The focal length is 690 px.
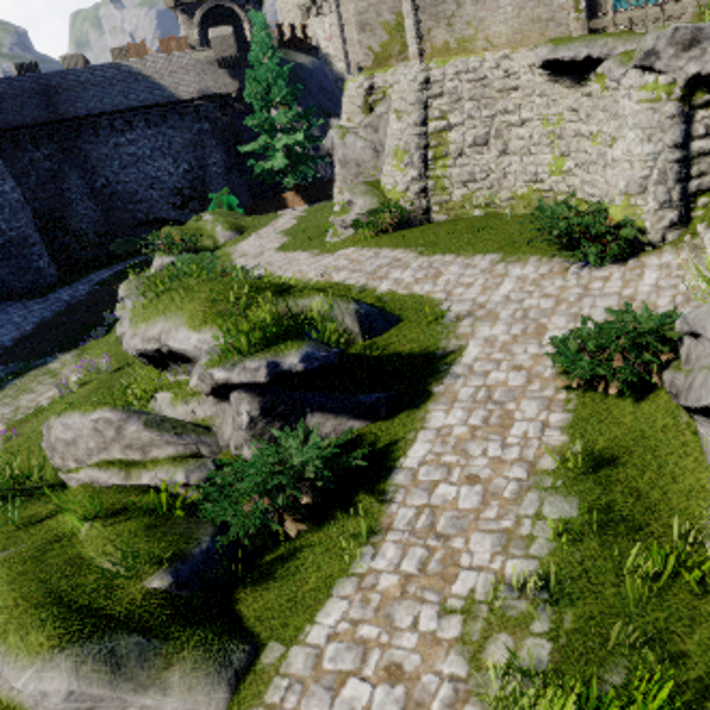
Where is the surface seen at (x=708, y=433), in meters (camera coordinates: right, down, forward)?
(4.15, 0.91, 7.69)

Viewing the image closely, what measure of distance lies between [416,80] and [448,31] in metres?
1.68

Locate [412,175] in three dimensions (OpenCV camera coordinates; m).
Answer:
(1.78, -5.40, 20.32)

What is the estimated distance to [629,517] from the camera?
750 cm

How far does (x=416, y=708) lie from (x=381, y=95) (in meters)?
21.2

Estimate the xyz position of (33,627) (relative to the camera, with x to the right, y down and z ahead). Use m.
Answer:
(-2.85, 2.44, 6.64)

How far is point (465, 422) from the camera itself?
9.67 meters

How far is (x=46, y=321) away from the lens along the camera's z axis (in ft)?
100

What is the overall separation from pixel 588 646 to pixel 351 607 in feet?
7.76

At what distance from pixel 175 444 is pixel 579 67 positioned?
13358 mm

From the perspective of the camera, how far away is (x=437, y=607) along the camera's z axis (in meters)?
6.88

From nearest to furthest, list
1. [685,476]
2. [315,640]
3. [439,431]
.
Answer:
[315,640], [685,476], [439,431]

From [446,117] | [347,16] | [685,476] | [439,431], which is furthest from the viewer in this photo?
[347,16]

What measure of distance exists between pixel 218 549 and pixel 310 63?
1706 inches

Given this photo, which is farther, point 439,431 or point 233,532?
point 439,431

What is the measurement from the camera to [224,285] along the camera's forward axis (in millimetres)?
13360

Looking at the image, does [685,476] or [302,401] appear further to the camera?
[302,401]

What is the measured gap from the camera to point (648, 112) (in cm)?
1328

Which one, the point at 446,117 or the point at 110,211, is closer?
the point at 446,117

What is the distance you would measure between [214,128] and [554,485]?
39.3 meters

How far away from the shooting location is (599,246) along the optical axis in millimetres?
13715

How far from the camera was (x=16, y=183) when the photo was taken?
38.1m

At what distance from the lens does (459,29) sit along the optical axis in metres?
19.3
